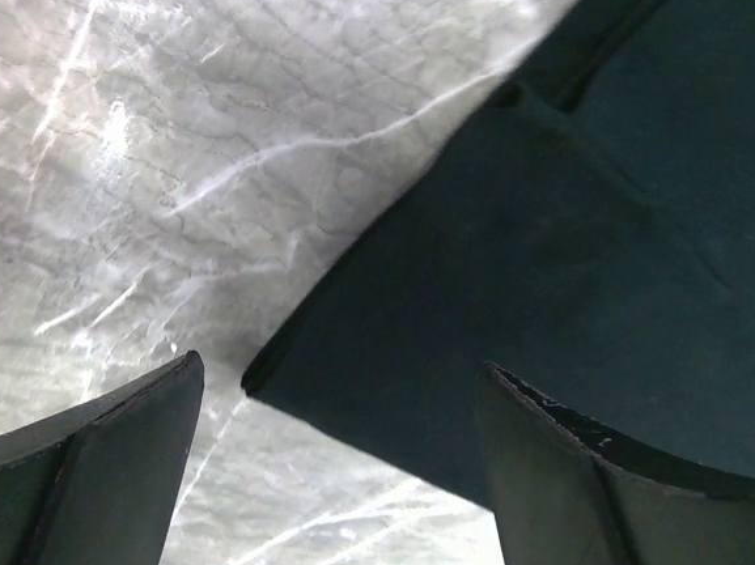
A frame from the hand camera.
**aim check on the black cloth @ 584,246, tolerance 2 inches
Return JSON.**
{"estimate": false}

